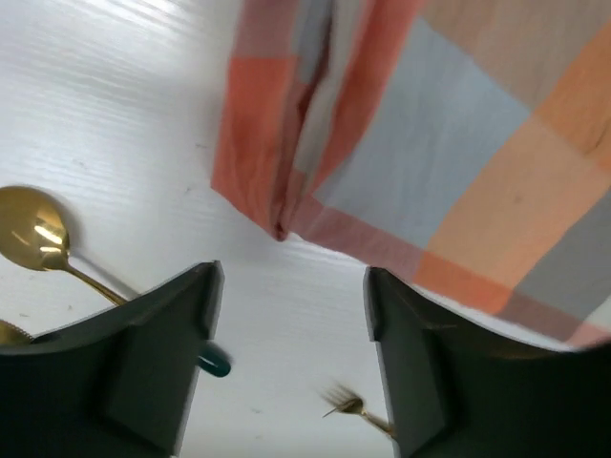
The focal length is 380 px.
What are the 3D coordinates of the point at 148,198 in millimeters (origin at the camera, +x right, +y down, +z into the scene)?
(-86, -18, 204)

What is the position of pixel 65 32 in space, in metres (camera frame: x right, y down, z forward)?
(-0.103, -0.086, 0.159)

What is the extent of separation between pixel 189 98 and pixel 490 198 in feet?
0.62

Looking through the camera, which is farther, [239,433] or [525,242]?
[239,433]

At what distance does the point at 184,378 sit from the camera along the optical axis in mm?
116

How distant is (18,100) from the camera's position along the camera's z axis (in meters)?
0.17

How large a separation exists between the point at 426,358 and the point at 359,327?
20.8 cm

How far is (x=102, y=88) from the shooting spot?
173 millimetres

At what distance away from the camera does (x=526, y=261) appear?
0.27m

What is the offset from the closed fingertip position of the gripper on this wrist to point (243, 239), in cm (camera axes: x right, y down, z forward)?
(-3.1, -1.3, 7.8)

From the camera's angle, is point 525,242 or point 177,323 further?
point 525,242

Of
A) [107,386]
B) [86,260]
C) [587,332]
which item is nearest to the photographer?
[107,386]

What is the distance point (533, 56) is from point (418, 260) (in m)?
0.13

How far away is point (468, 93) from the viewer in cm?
20.0

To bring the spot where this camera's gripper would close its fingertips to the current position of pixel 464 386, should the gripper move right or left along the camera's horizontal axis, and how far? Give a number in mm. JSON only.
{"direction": "right", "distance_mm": 32}

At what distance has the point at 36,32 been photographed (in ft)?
0.52

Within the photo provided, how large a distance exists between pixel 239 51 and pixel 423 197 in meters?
0.13

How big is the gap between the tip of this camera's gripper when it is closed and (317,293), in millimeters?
114

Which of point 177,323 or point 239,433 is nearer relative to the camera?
point 177,323

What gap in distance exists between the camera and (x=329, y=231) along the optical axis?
22.7 centimetres

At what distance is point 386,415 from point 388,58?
318 millimetres

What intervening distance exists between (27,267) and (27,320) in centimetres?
4.9

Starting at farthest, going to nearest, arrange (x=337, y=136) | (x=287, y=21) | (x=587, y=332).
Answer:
(x=587, y=332)
(x=337, y=136)
(x=287, y=21)

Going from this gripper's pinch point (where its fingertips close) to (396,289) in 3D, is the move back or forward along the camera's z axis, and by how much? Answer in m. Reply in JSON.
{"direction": "back", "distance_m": 0.034}

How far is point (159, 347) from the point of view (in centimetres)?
9.7

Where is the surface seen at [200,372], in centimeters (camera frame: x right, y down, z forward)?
(-8.0, 10.6, 28.2)

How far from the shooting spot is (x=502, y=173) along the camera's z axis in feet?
0.75
